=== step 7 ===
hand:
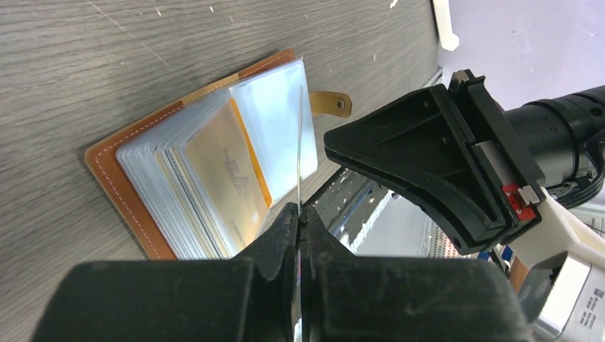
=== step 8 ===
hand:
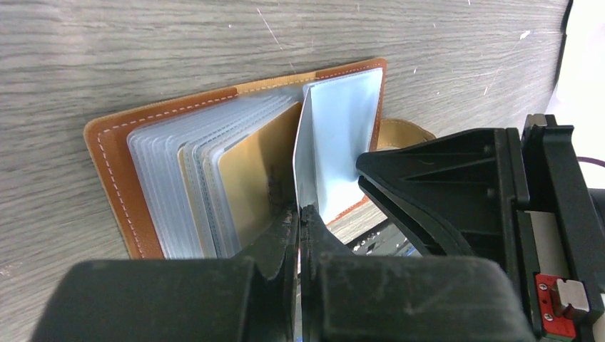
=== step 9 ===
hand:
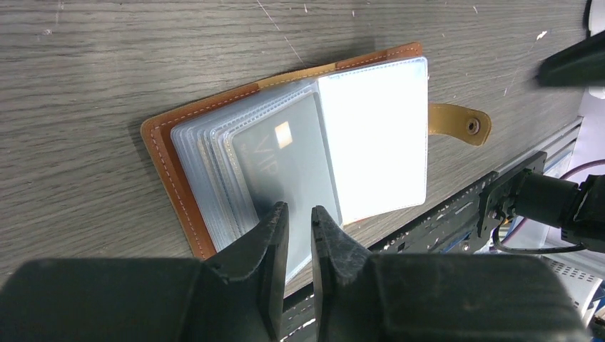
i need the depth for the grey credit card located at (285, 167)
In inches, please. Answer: 5.8 in
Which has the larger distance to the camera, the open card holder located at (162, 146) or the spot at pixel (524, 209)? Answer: The spot at pixel (524, 209)
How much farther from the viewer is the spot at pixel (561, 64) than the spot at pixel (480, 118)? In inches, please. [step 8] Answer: 5.8 in
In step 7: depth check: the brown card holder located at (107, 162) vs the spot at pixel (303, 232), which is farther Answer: The brown card holder located at (107, 162)
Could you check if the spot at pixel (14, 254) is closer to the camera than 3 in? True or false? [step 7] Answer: False
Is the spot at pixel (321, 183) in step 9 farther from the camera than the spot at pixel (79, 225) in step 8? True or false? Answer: True
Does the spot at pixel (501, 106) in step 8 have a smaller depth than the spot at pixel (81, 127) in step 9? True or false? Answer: False
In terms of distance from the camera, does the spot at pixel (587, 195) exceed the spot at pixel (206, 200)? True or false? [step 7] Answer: True
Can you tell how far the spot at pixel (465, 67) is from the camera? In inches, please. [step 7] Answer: 26.5 in
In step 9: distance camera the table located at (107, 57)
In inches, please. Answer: 4.4 in
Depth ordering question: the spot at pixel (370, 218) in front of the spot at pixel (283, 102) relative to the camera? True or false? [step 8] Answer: False
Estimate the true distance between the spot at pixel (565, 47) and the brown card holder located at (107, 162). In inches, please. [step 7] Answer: 29.7 in
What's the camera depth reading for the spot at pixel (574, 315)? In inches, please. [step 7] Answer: 5.3 in
